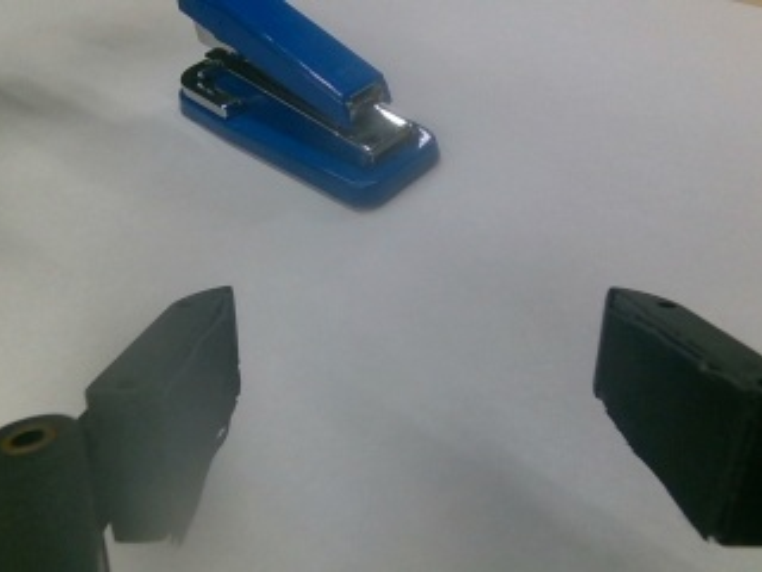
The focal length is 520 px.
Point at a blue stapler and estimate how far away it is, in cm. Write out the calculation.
Position in the image: (282, 89)
Opposite edges: (263, 159), (332, 37)
Size in the image = sqrt((332 - 263)^2 + (159 - 37)^2) = 140 px
Real size ≈ 5.7 cm
Depth = focal length * real size / size in the image = 520 * 5.7 / 140 = 21.2 cm
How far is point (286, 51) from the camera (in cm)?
19.8
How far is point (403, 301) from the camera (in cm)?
17.1
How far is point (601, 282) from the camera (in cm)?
17.0
